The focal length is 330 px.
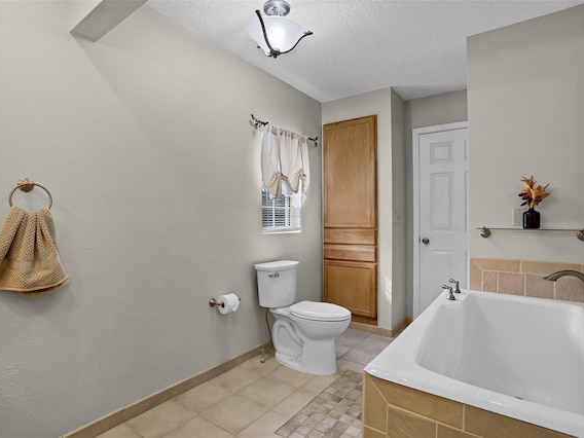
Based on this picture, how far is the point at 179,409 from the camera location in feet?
6.51

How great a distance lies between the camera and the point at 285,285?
276cm

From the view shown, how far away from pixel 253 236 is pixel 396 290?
5.32 feet

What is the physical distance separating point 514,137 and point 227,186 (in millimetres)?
2039

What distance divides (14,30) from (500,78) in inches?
111

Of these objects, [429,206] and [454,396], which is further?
[429,206]

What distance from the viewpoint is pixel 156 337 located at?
79.5 inches

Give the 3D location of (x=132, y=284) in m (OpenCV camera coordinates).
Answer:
(-0.93, 0.38, 1.90)

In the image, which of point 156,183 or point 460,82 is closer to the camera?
point 156,183

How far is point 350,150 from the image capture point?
136 inches

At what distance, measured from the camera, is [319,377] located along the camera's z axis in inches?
94.5

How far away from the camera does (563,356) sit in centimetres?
176

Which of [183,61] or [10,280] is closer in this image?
[10,280]

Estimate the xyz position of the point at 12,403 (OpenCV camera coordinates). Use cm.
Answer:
(-123, 81, 144)

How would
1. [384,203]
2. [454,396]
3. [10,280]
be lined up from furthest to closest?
[384,203], [10,280], [454,396]

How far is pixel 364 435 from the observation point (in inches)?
42.0

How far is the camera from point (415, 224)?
3544 mm

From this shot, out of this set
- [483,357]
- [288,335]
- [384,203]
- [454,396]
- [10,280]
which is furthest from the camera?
[384,203]

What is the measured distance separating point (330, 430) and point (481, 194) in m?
1.83

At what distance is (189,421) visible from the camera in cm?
188

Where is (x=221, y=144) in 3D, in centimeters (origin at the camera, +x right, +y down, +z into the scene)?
(-53, -56, 245)

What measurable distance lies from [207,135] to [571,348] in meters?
2.53

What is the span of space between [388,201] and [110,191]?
2.44 meters
